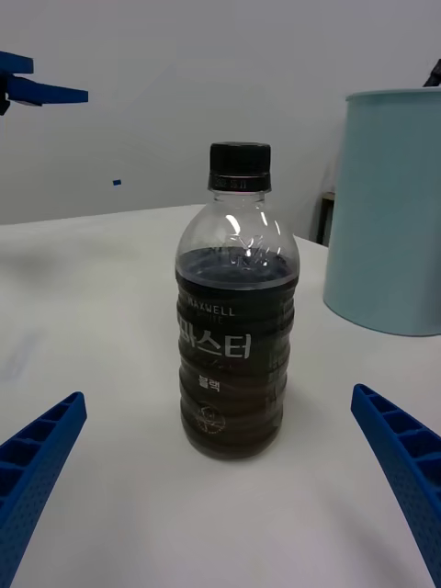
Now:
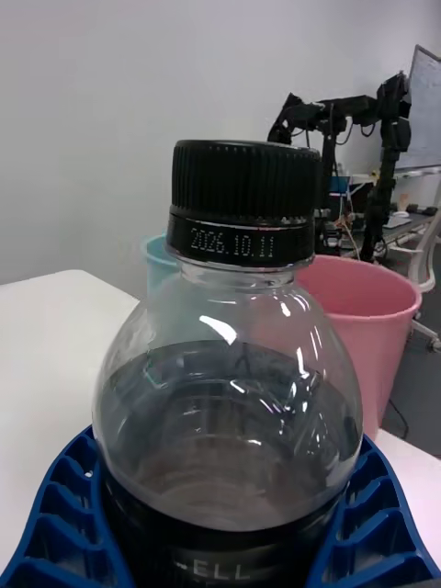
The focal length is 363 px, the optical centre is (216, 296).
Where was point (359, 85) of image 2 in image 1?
out of view
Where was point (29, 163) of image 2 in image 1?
[158, 110]
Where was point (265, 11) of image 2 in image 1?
out of view
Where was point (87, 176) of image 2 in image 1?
[211, 128]
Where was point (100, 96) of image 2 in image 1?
[231, 42]
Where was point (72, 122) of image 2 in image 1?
[201, 69]
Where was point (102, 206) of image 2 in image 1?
hidden
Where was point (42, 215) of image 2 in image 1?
[165, 164]
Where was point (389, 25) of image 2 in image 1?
out of view
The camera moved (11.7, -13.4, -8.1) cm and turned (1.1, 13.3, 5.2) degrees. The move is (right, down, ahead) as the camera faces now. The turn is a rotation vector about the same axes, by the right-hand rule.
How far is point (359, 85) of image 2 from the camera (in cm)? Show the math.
Match in image 1: out of view, so can't triangulate
Depth by eye ≈ 282.1 cm
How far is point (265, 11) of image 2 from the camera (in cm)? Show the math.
Match in image 1: out of view, so can't triangulate
Depth by eye ≈ 190.9 cm
